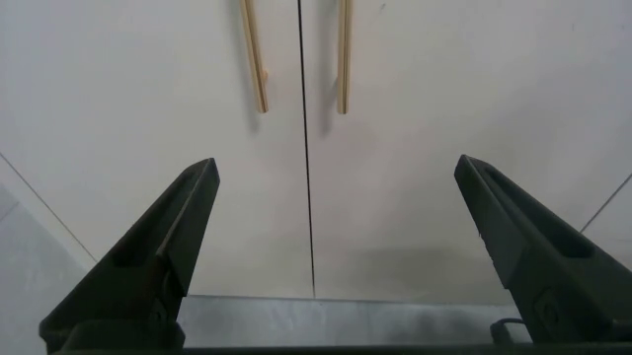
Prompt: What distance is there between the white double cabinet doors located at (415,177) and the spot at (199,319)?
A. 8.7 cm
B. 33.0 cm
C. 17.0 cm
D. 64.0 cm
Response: D. 64.0 cm

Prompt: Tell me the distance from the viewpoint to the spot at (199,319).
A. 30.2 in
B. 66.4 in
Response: A. 30.2 in

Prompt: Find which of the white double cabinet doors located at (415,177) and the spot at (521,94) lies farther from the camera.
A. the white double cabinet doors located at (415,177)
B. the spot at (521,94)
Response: A. the white double cabinet doors located at (415,177)

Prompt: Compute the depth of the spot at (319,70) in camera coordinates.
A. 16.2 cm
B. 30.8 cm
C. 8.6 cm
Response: B. 30.8 cm

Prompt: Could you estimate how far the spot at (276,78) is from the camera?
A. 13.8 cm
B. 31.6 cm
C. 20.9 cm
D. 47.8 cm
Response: B. 31.6 cm

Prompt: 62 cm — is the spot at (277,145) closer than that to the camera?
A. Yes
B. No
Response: A. Yes

